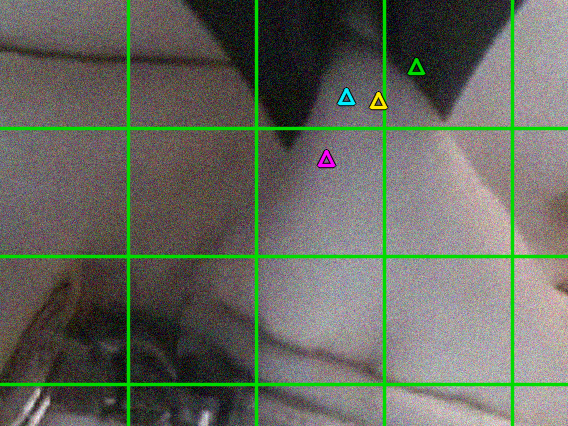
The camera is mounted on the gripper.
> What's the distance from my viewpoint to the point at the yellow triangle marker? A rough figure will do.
103 mm
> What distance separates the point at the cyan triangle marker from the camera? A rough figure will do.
102 mm
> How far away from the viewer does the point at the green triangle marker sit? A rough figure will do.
96 mm
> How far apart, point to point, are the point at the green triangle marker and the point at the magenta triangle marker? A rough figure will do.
20 mm
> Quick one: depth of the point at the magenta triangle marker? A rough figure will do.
113 mm
